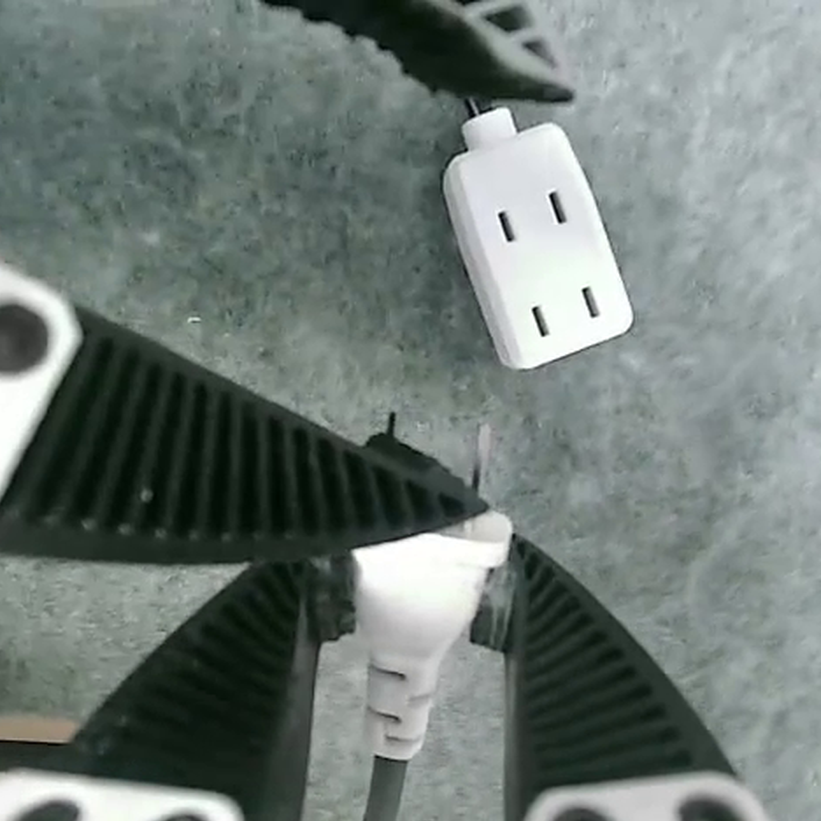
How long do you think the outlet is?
6.1 cm.
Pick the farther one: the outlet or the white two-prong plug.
The outlet.
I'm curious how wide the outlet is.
3.3 cm.
